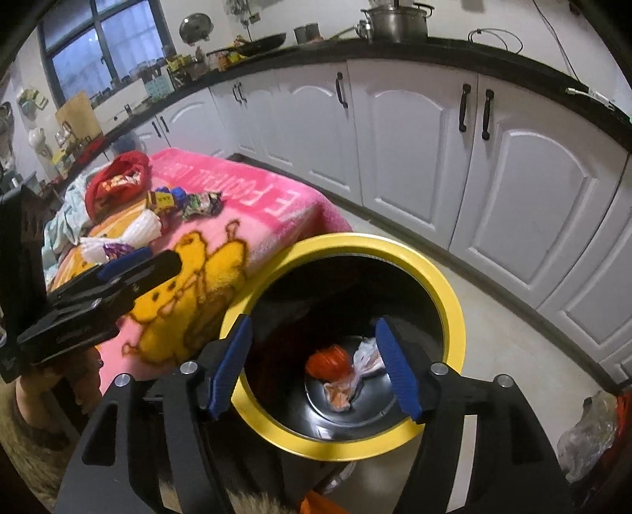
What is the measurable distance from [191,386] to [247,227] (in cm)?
25.4

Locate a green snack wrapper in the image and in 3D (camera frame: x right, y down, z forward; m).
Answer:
[201, 203], at (-0.175, -0.088, 0.342)

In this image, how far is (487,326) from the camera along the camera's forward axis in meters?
0.629

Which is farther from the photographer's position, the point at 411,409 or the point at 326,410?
the point at 326,410

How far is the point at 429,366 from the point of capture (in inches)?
2.97

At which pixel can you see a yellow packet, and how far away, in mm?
[161,199], 310 mm

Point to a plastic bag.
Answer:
(593, 435)

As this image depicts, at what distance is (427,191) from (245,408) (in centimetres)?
71.8

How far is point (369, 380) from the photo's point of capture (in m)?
0.399

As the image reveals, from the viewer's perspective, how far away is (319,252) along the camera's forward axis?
0.326 metres

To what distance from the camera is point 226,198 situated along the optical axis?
36.0 centimetres

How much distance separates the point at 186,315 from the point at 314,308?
8.44 inches

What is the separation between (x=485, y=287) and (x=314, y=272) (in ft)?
2.375

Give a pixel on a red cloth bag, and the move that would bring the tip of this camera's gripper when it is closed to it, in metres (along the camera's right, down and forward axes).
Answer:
[119, 178], offset (-0.472, -0.234, 0.291)

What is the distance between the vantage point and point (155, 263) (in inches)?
5.18

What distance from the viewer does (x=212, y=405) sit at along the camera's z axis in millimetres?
60

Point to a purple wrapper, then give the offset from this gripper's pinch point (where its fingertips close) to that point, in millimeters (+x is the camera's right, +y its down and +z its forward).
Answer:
[116,250], offset (-273, -49, 123)

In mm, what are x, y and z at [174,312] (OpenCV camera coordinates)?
(-157, 59, 238)

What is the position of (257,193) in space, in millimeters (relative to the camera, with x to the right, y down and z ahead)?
(-85, -100, 351)

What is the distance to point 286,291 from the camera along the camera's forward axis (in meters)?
0.344

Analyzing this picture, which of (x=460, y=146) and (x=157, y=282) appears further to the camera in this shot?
(x=460, y=146)

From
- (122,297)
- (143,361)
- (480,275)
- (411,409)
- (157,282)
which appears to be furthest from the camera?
(480,275)
